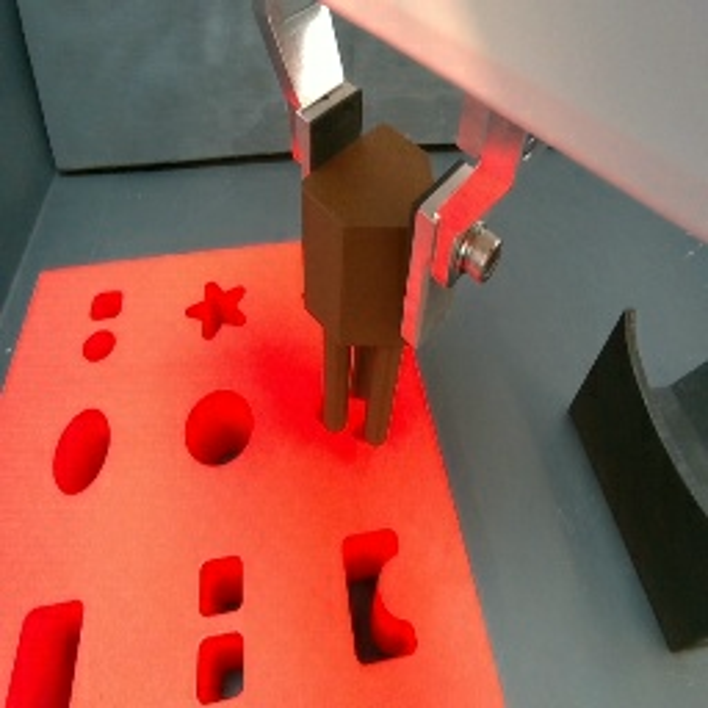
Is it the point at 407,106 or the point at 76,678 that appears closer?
the point at 76,678

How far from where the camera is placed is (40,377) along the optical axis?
23.9 centimetres

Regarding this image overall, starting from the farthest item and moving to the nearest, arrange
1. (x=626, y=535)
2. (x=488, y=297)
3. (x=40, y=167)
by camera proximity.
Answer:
(x=40, y=167), (x=488, y=297), (x=626, y=535)

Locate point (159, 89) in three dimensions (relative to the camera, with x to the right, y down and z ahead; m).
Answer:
(-0.177, -0.190, 0.407)

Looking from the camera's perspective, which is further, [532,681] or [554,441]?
[554,441]

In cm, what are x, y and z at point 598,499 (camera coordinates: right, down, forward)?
(15.9, 6.7, 26.9)

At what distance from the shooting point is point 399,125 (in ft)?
1.455

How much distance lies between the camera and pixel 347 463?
220 millimetres

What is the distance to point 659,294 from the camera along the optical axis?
1.182 ft

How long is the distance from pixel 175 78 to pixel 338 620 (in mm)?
394

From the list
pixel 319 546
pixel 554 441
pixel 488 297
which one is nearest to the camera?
pixel 319 546

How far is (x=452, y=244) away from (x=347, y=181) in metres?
0.042

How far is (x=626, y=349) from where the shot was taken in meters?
0.243

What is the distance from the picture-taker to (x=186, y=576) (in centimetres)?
19.0

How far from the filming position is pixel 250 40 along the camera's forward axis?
41.0 cm

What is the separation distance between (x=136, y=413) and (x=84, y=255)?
189mm

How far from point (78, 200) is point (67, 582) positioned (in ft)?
0.997

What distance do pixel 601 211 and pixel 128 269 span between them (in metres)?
0.415

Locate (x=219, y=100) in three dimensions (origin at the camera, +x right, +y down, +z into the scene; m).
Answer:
(-0.121, -0.185, 0.415)

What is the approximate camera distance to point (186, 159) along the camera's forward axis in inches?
16.53

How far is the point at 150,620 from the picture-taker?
181 millimetres

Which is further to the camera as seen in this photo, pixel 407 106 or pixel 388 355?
pixel 407 106

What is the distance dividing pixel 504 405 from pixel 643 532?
96 millimetres
